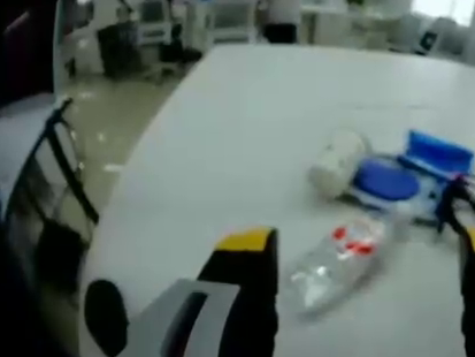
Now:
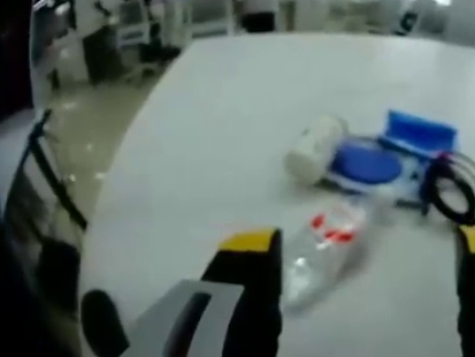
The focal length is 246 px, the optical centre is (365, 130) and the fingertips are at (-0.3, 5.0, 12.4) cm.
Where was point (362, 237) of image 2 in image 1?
[380, 251]
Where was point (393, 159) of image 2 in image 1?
[412, 177]
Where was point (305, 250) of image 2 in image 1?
[326, 260]
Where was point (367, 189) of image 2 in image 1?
[386, 205]
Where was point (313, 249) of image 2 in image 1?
[334, 259]
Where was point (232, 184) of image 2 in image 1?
[253, 192]
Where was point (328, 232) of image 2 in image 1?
[349, 243]
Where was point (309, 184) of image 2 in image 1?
[331, 198]
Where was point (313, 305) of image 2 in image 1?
[326, 313]
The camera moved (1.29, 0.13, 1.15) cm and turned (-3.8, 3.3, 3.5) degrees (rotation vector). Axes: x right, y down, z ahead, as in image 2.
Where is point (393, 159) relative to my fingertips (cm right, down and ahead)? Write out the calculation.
Match in image 1: (412, 177)
Lens distortion: small
With the camera's turn undone = (412, 177) rotated by (3.8, -3.3, -3.5) degrees = (399, 157)
Disparity in x = 399 − 393 = 6 px, too small to triangulate
Depth ≈ 38.5 cm
Right of the camera = (x − centre x) × depth / focal length = (393 − 365) × 38.5 / 246 = 4.4 cm
Down from the camera = (y − centre y) × depth / focal length = (159 − 130) × 38.5 / 246 = 4.5 cm
From the fingertips = (right, down, depth) − fingertips = (4.4, 4.5, 38.5) − (-0.3, 5.0, 12.4) = (4.7, -0.5, 26.1) cm
Between the fingers? no
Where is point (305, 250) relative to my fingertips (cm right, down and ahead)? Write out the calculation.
Match in image 1: (326, 260)
Lens distortion: too large to triangulate
Depth ≈ 20.5 cm
Right of the camera ≈ -5.6 cm
Down from the camera ≈ 11.2 cm
From the fingertips = (right, down, depth) − fingertips = (-5.6, 11.2, 20.5) − (-0.3, 5.0, 12.4) = (-5.3, 6.2, 8.1) cm
Between the fingers? no
